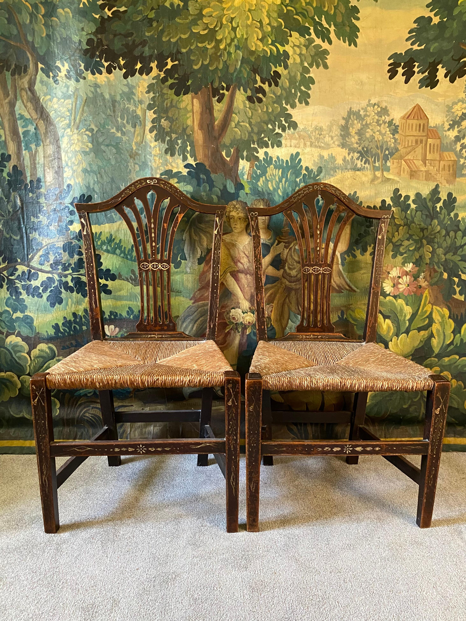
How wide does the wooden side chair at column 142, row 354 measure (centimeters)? roughly 56 cm
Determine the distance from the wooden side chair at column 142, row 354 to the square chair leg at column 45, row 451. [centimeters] Around 35 cm, point to point.
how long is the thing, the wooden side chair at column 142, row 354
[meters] My estimate is 1.02 m.
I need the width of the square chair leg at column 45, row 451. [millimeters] I'd estimate 34 mm.
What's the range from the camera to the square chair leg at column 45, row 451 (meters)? 1.22 m, roughly.
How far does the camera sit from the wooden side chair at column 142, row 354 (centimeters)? That's 138 cm.
